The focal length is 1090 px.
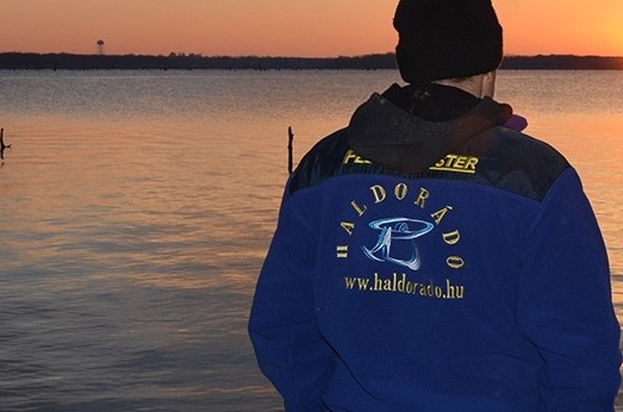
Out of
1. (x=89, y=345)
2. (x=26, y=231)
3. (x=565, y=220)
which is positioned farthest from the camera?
(x=26, y=231)

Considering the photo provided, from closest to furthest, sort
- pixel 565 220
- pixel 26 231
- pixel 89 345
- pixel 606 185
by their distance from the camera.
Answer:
pixel 565 220
pixel 89 345
pixel 26 231
pixel 606 185

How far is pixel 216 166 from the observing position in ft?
198

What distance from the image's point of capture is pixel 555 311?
3.68 m

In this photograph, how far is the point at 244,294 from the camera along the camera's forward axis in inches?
1007

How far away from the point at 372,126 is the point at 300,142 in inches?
2949

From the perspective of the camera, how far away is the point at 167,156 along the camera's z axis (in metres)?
67.2

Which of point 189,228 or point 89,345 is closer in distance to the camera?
point 89,345

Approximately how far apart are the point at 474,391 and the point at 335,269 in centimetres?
68

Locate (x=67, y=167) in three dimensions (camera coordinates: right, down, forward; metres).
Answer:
(-13.39, -2.12, 59.93)

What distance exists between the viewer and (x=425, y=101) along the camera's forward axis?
395 cm

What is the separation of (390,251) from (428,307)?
0.24 meters

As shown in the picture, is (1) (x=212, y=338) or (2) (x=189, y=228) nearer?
(1) (x=212, y=338)

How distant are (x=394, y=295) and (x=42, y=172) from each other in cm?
5492

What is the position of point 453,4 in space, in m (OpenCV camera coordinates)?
(0.52, -0.74, 3.97)

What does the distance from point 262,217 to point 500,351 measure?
35672 millimetres

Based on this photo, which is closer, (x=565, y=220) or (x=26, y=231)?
(x=565, y=220)

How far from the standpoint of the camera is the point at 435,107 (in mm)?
3918

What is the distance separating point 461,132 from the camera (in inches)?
150

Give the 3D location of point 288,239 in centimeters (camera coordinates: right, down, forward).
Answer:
(-9, 13, 429)

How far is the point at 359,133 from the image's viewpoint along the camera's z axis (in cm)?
396

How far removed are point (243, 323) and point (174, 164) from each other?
39730 mm

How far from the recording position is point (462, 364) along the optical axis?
12.5 feet
